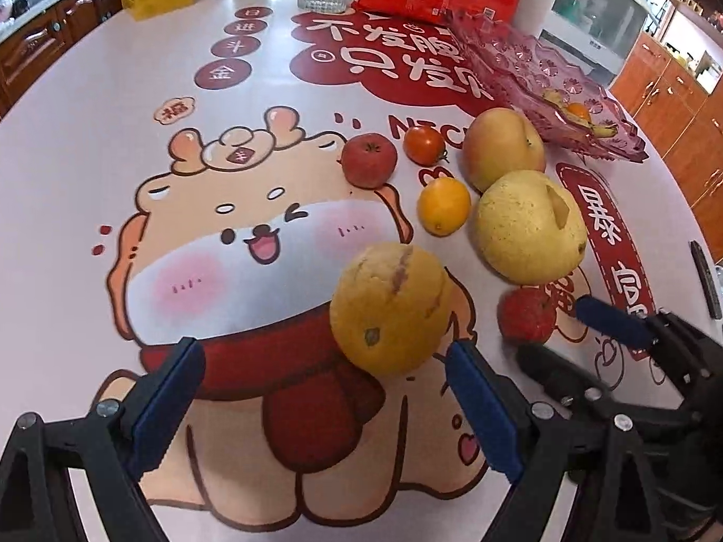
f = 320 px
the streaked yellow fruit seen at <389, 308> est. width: 46 mm
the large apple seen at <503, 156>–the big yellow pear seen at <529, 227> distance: 61 mm
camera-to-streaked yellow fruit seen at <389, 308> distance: 111 mm
